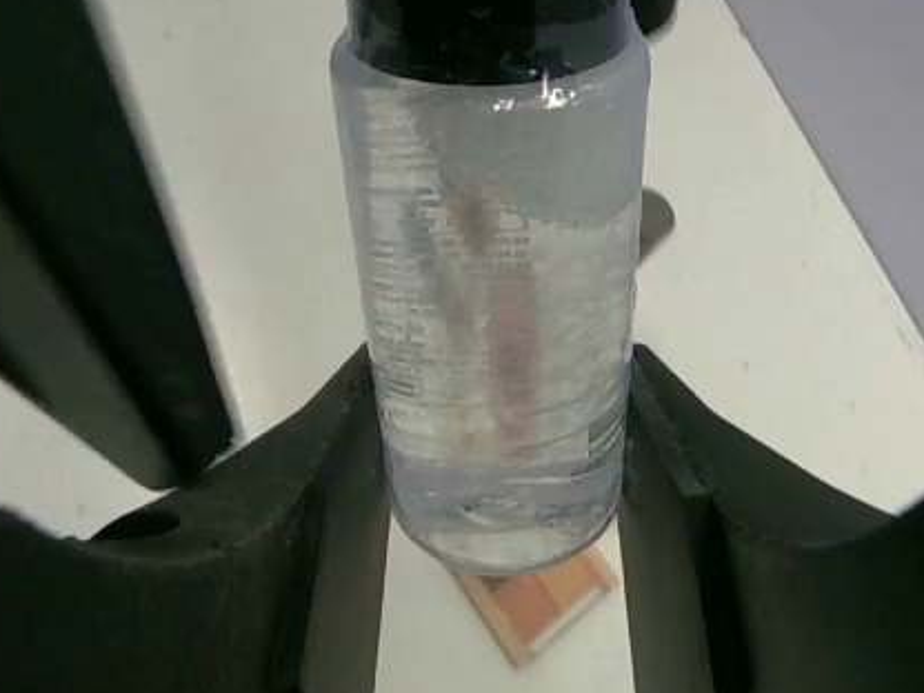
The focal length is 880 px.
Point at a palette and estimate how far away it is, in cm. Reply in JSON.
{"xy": [538, 603], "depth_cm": 42.5}
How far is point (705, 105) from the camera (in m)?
0.675
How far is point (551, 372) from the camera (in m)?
0.105
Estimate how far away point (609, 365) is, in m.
0.111
